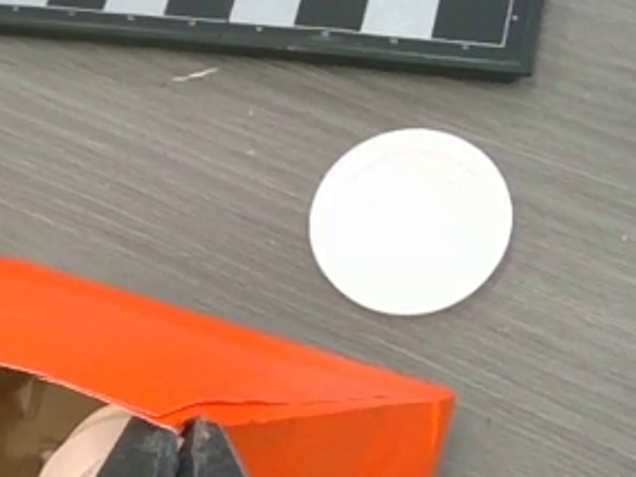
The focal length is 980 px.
The true width of the round white plastic lid located at [410, 217] is 0.092 m.
The depth at the round white plastic lid located at [410, 217] is 0.460 m.
